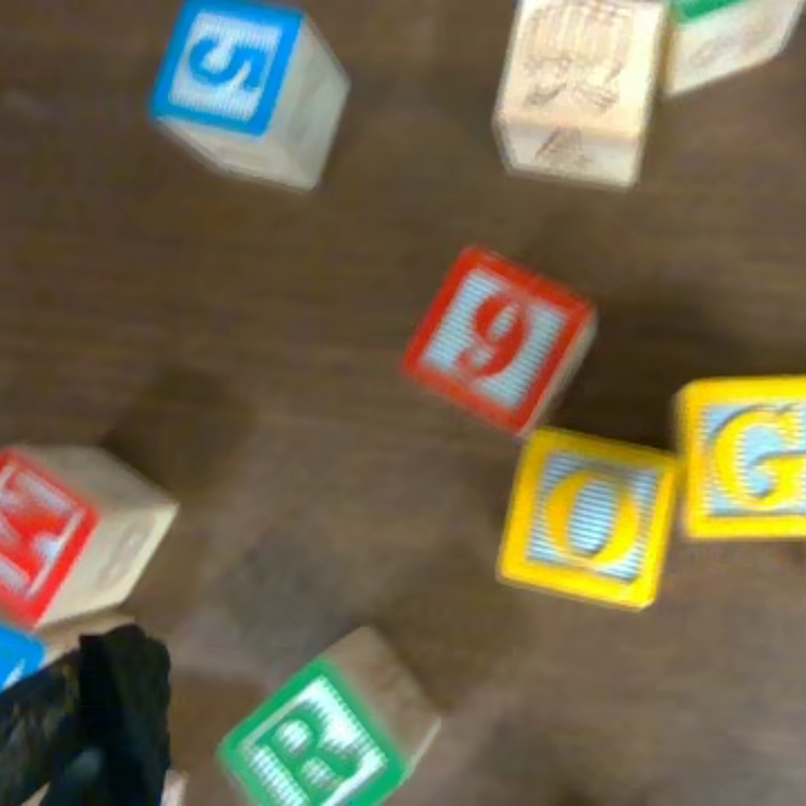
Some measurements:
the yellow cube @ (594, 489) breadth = 3.2 centimeters
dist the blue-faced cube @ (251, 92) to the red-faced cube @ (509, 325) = 8.0 centimeters
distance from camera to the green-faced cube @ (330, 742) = 14.7 centimeters
